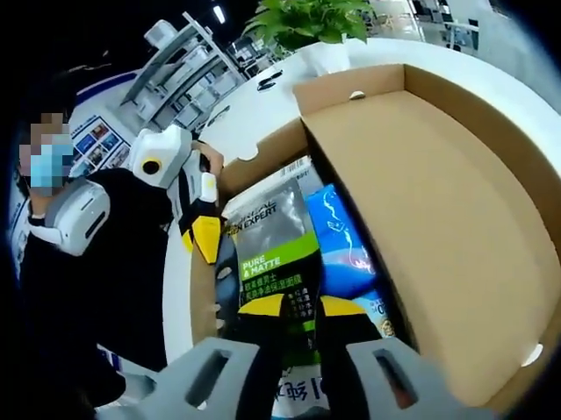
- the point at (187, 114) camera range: 192.4 cm
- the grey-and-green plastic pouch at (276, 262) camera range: 14.5 cm
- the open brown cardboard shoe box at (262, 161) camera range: 22.3 cm
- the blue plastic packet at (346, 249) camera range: 12.1 cm
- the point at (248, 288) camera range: 14.5 cm
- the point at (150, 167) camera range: 18.4 cm
